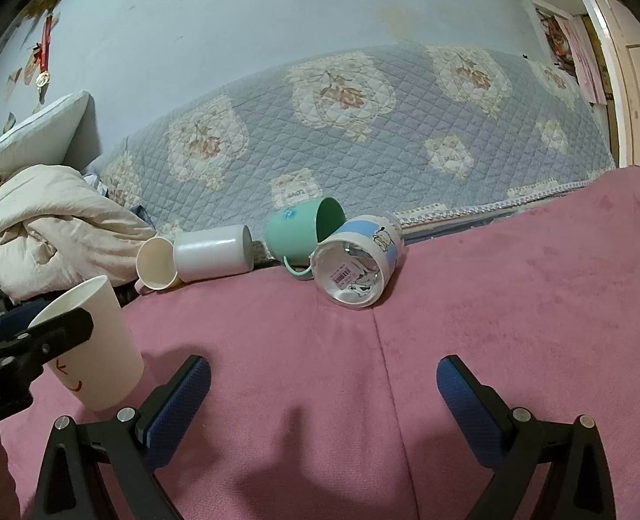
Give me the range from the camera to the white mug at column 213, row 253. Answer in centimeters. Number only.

36.2

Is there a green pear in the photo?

No, there is no pear in the photo.

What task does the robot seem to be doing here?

It seems to be picking up or arranging cups and mugs.

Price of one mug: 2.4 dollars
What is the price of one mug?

One mug costs 2.4 dollars.

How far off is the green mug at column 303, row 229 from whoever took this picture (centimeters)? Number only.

32.6

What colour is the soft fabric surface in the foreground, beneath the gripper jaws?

Pink

